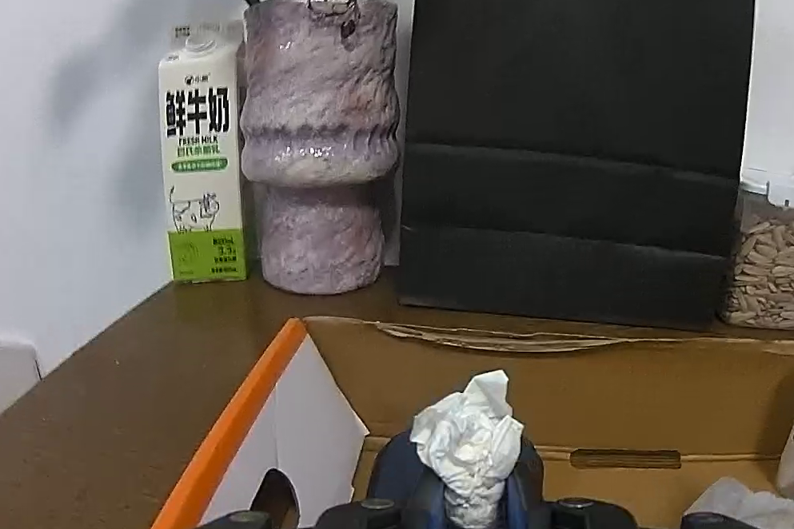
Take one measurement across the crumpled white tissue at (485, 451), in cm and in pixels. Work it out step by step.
Actual size ≈ 2.1 cm
Endpoints: (437, 475), (522, 433)
Apparent size = √((522 - 437)² + (475 - 433)²) = 95 px
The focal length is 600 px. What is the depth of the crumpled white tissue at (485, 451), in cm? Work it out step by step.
Distance from the camera = focal length · actual size / apparent size = 600 · 2.1 / 95 = 13.3 cm
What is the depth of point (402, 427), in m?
0.295
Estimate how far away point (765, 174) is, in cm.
46.5
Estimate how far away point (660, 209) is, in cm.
43.7
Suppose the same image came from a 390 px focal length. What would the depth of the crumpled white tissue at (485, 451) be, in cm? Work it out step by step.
Distance from the camera = focal length · actual size / apparent size = 390 · 2.1 / 95 = 8.6 cm
